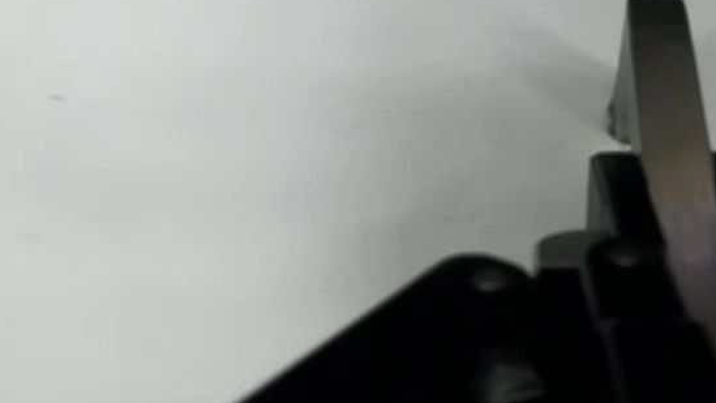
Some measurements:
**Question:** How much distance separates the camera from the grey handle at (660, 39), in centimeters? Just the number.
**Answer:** 16.3

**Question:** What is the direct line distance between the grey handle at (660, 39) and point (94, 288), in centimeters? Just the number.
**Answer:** 11.1

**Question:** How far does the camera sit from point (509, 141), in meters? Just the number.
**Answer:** 0.192

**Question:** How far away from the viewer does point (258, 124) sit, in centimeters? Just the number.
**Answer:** 20.2

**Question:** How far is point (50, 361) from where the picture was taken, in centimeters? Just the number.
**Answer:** 17.5

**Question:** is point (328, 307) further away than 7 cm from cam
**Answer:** yes

